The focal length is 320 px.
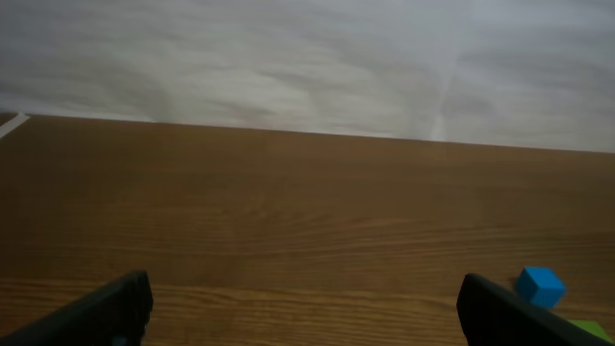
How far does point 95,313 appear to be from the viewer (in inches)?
2.93

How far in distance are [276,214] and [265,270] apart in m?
0.09

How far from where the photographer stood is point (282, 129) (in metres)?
0.64

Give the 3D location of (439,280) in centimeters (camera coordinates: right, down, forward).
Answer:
(13.6, 11.0, 32.9)

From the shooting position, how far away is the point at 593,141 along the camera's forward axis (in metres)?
0.66

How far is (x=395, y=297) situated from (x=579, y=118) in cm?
59.5

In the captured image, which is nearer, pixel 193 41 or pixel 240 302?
pixel 240 302

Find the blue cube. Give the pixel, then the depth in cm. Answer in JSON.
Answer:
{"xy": [539, 286], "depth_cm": 30.2}

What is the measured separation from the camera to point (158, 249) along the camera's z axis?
33.6 centimetres

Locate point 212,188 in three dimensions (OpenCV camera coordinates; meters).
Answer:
(-0.132, 0.021, 0.443)

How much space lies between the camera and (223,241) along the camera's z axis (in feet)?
1.16

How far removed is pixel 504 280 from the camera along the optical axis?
1.108 feet

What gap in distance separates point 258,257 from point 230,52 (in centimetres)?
38.6

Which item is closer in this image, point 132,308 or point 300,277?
point 132,308

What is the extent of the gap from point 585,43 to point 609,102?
0.459 feet

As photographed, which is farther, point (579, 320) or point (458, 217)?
point (458, 217)

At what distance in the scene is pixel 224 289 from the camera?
0.983 feet

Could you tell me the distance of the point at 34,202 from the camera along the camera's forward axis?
1.264ft

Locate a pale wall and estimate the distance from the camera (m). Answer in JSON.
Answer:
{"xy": [308, 55], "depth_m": 0.568}
